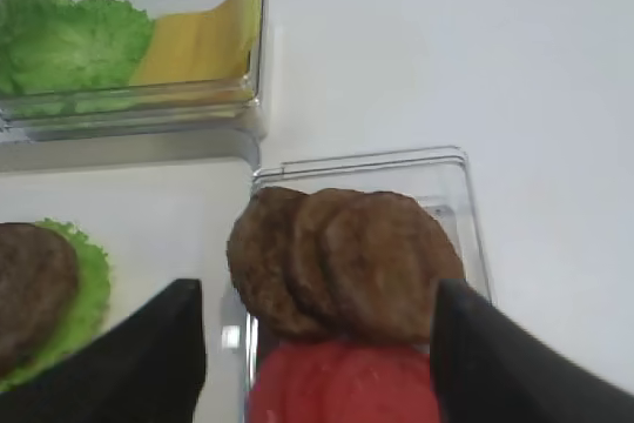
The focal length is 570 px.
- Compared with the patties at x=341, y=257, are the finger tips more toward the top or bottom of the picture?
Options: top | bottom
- bottom
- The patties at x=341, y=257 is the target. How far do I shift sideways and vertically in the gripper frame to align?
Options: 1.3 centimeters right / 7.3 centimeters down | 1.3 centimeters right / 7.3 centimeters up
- 1.3 centimeters right / 7.3 centimeters down
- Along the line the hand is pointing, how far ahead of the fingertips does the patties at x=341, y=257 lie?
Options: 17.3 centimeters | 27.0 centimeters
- 17.3 centimeters
